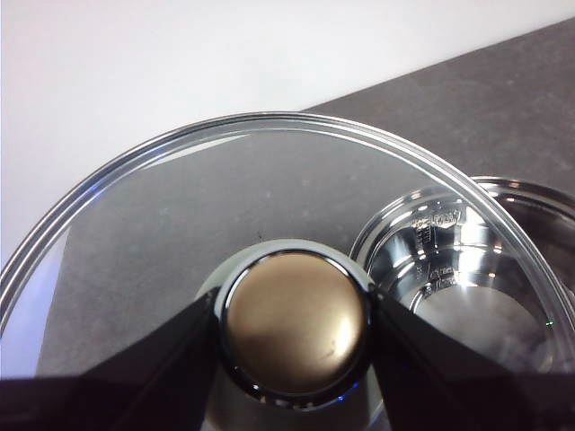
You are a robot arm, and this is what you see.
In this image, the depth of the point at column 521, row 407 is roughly 0.05 m.
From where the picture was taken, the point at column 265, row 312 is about 0.10 m away.
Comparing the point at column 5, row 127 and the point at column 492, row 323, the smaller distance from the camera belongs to the point at column 492, row 323.
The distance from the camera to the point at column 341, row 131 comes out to 0.17 m.
